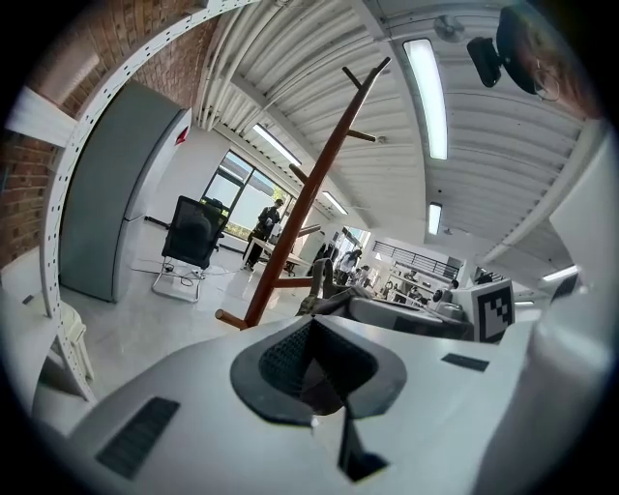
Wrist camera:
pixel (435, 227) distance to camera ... 241.0cm
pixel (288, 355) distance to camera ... 7.7cm
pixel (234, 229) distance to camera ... 405.0cm
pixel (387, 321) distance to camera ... 13.0cm
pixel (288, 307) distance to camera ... 223.1cm
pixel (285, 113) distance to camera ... 199.5cm
